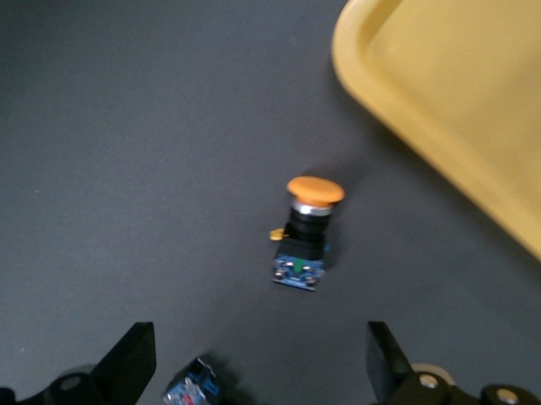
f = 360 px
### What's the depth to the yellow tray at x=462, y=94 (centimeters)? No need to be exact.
Close to 24 cm.

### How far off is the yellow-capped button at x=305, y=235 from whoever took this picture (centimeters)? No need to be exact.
Estimated at 26 cm.

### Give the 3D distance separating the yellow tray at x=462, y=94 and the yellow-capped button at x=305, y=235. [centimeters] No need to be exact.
Best guess: 14 cm.

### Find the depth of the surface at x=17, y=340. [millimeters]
Maybe 347 mm.

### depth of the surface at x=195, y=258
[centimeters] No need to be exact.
Roughly 30 cm from the viewpoint.

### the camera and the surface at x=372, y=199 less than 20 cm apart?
No

